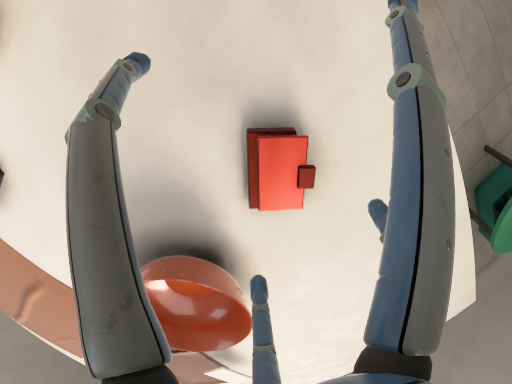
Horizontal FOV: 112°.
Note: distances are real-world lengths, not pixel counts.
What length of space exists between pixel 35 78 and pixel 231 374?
621 mm

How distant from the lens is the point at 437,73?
898 millimetres

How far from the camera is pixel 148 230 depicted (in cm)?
32.2

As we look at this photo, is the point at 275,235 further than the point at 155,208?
Yes

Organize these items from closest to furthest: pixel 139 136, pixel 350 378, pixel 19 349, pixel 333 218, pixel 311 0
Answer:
1. pixel 350 378
2. pixel 311 0
3. pixel 139 136
4. pixel 333 218
5. pixel 19 349

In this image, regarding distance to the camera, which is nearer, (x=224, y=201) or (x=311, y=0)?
(x=311, y=0)

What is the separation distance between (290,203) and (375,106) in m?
0.14

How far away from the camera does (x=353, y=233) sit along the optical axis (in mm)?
343

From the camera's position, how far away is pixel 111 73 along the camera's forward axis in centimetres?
8.5

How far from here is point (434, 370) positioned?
143.3 cm

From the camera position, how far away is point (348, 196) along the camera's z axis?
0.31 m

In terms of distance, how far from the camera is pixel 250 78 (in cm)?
23.7

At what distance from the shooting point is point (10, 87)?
8.13 inches

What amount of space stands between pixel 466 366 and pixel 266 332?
93.36 inches

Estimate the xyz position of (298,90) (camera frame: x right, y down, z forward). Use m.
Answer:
(0.042, -0.101, 0.245)

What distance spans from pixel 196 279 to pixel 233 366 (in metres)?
0.44

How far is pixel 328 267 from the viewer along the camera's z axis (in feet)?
1.23

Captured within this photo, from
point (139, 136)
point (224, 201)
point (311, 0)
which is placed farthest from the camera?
point (224, 201)

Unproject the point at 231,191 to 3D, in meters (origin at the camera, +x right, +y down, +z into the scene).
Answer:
(-0.028, -0.001, 0.299)

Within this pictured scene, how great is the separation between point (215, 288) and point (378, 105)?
26.7cm

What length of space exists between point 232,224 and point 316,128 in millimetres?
153

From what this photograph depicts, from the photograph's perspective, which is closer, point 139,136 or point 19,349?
point 139,136

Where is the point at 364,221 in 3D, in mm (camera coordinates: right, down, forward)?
(148, 40, 334)
